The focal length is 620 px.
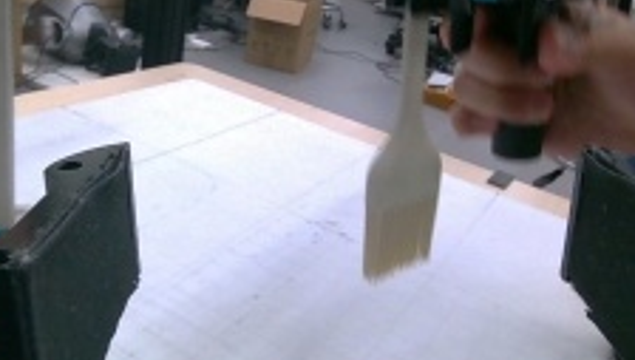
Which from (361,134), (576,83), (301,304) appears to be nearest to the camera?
(576,83)

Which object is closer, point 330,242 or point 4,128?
point 4,128

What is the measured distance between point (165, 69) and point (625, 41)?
635mm

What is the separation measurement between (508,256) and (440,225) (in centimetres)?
5.9

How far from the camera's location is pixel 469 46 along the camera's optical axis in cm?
26.3

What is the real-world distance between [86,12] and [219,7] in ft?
3.975

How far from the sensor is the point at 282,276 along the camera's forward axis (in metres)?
0.401

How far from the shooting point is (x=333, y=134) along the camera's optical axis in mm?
648

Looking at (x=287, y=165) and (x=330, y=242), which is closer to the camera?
(x=330, y=242)

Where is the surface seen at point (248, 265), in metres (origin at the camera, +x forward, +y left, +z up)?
(0.404, 0.046, -0.055)

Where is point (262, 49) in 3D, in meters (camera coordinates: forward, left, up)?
(2.939, 0.270, 0.632)

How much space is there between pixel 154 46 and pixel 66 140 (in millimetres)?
1002

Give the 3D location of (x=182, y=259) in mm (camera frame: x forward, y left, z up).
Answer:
(395, 87, -51)

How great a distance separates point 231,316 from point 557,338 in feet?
0.688

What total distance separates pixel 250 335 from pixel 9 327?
0.944ft

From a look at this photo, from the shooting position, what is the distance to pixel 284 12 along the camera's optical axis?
2835mm

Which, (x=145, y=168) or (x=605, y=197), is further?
(x=145, y=168)

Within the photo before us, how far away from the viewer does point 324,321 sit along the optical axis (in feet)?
1.209

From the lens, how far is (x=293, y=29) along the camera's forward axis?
2847 millimetres

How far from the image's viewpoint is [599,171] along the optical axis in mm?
94

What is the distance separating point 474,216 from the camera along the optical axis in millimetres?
542

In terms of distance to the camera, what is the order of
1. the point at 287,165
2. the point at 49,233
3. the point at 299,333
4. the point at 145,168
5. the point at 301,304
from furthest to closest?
the point at 287,165
the point at 145,168
the point at 301,304
the point at 299,333
the point at 49,233

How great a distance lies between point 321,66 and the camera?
3205 millimetres
